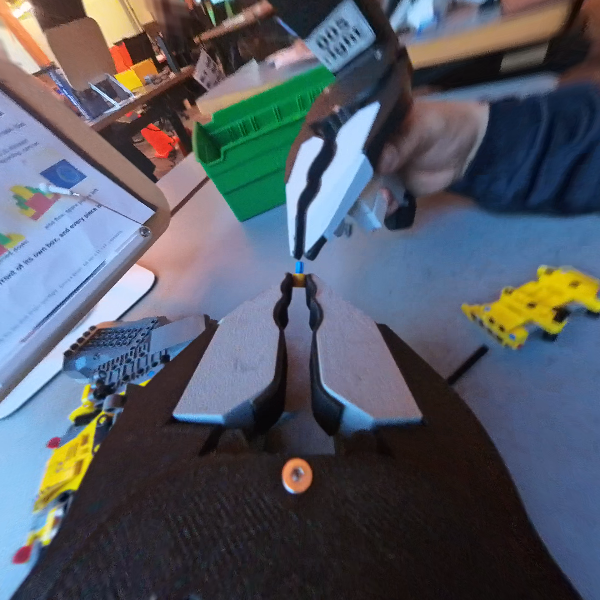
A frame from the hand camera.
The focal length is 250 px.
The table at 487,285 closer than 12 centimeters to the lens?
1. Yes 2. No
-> 2.
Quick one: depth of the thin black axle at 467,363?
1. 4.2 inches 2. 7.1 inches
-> 2.
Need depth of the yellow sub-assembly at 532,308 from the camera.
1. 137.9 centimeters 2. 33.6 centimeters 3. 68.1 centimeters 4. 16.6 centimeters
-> 4.
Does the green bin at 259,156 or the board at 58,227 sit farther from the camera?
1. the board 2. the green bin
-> 2.
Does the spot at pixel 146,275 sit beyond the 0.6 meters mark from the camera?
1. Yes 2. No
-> 2.
